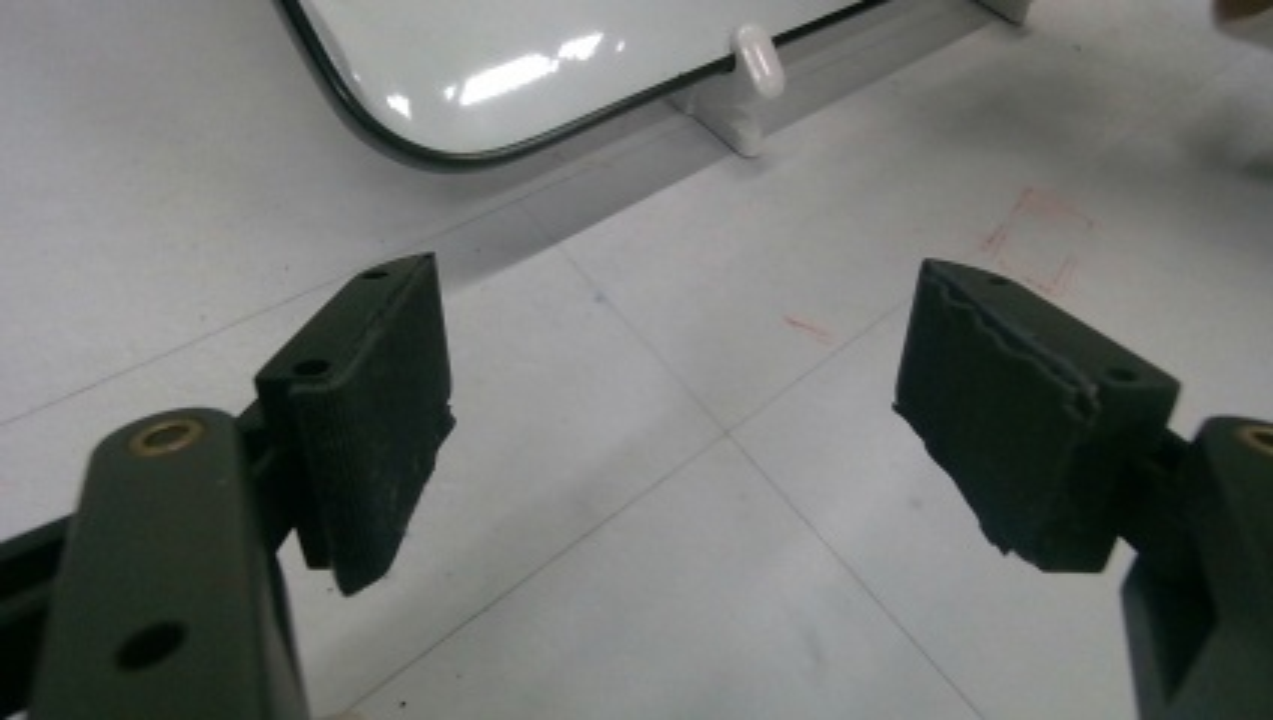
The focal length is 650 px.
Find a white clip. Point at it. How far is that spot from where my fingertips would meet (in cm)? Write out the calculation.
Where the fingertips would meet: at (665, 332), depth ≈ 10.8 cm
White clip: at (719, 100), depth ≈ 21.0 cm
Forward = object depth - fingertip depth = 21.0 - 10.8 = 10.2 cm
Right of the fingertips ≈ 2.2 cm
Down from the fingertips ≈ -8.0 cm
Total distance = √(forward² + right² + down²) = √(10.2² + 2.2² + (-8.0)²) = 13.1 cm
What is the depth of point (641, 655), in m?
0.131
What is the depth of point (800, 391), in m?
0.171
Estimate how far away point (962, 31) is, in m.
0.284
